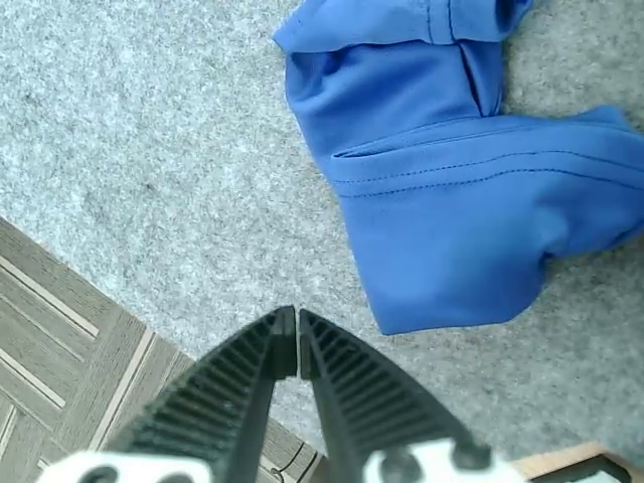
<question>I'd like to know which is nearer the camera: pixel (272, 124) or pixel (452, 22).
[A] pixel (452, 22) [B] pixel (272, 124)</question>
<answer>A</answer>
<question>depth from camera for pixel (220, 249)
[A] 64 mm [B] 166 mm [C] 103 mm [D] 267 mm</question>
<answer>D</answer>
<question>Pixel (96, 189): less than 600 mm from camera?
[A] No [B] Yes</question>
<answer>B</answer>
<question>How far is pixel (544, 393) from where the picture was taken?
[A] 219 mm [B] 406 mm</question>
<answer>A</answer>
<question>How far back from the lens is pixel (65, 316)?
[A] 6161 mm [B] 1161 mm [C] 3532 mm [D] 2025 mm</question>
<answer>B</answer>
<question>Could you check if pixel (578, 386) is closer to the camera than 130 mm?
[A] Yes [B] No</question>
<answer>B</answer>
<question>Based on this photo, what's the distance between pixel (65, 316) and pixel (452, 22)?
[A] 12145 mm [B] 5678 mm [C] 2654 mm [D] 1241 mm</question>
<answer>D</answer>
